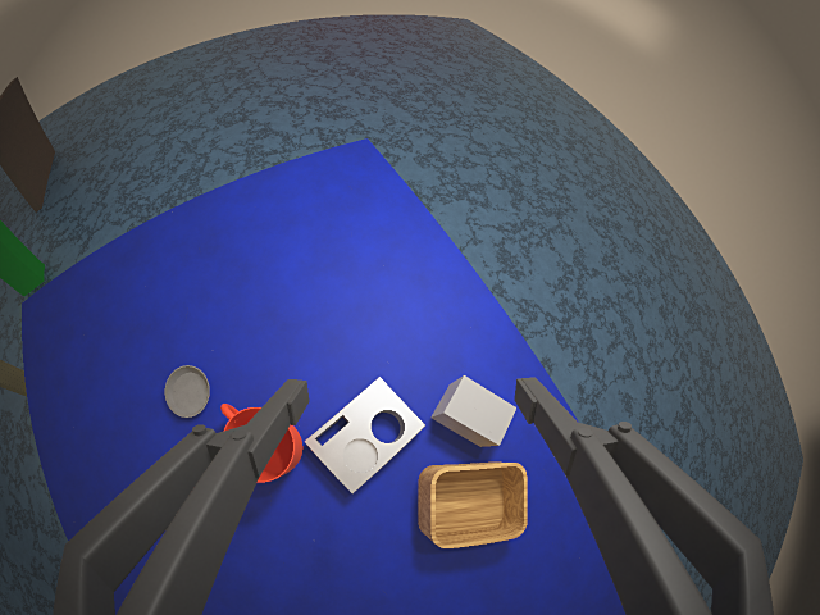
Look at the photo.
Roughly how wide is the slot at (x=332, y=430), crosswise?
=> 13 mm.
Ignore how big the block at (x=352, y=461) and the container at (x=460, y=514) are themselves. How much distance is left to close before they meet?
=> 49 mm.
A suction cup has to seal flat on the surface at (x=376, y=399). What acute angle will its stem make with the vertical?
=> 0 degrees.
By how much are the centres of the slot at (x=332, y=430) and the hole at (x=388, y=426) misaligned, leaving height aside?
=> 74 mm.
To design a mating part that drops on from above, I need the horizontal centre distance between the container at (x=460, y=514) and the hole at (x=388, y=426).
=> 160 mm.
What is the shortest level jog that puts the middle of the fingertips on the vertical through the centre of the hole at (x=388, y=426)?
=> 36 mm.
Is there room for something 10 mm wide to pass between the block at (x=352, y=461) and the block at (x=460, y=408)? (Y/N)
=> Y.
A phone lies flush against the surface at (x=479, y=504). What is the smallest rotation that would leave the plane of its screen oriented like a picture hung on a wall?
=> 90 degrees.
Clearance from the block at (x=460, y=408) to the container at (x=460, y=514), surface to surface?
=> 25 mm.
